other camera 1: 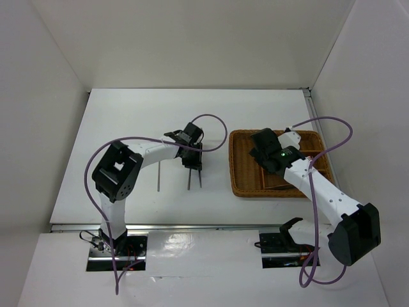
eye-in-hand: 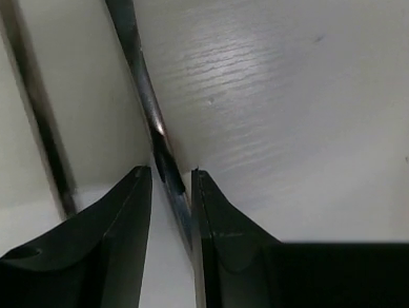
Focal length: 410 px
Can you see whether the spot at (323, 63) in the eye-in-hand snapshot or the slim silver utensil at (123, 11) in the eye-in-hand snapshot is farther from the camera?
spot at (323, 63) in the eye-in-hand snapshot
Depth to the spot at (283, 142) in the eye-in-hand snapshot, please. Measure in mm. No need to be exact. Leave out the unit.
165
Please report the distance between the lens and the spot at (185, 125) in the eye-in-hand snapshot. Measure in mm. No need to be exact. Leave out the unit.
145
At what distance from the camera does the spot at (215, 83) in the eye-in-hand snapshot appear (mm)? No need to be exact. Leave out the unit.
140
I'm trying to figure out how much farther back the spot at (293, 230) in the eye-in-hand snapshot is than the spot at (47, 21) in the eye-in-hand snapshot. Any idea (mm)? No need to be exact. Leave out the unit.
85
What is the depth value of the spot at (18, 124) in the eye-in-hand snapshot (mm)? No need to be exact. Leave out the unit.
125
